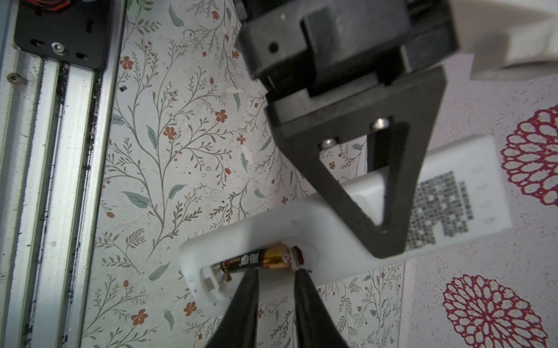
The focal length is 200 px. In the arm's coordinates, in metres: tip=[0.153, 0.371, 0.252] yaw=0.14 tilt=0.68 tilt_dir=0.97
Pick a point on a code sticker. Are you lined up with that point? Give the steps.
Code sticker: at (437, 207)
Where the gripper would land if lowered vertically: (266, 271)
Gap right in the picture ≈ 0.071 m
Gap up in the picture ≈ 0.032 m
Picture right, in the arm's axes = (cos(yaw), sin(yaw)) = (cos(0.14), sin(0.14)) = (0.990, 0.140)
Picture up, in the arm's axes = (-sin(yaw), cos(yaw)) = (-0.140, 0.990)
Move = gap right * picture right + gap up * picture up = 0.071 * (0.990, 0.140) + 0.032 * (-0.140, 0.990) = (0.066, 0.042) m
New position = tip + move = (0.153, 0.371) + (0.066, 0.042) = (0.219, 0.413) m
Distance to move = sqrt(0.066^2 + 0.042^2) = 0.078 m
Lined up (within 0.02 m)? 0.078 >= 0.02, so no
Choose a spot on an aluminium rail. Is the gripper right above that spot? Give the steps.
Aluminium rail: at (60, 180)
Where the gripper would land if lowered vertically: (266, 271)
Gap right in the picture ≈ -0.152 m
Gap up in the picture ≈ 0.041 m
Picture right, in the arm's axes = (cos(yaw), sin(yaw)) = (cos(0.14), sin(0.14)) = (0.990, 0.140)
Picture up, in the arm's axes = (-sin(yaw), cos(yaw)) = (-0.140, 0.990)
Move = gap right * picture right + gap up * picture up = -0.152 * (0.990, 0.140) + 0.041 * (-0.140, 0.990) = (-0.156, 0.019) m
New position = tip + move = (0.153, 0.371) + (-0.156, 0.019) = (-0.003, 0.390) m
Distance to move = sqrt((-0.156)^2 + 0.019^2) = 0.157 m
Lined up (within 0.02 m)? 0.157 >= 0.02, so no
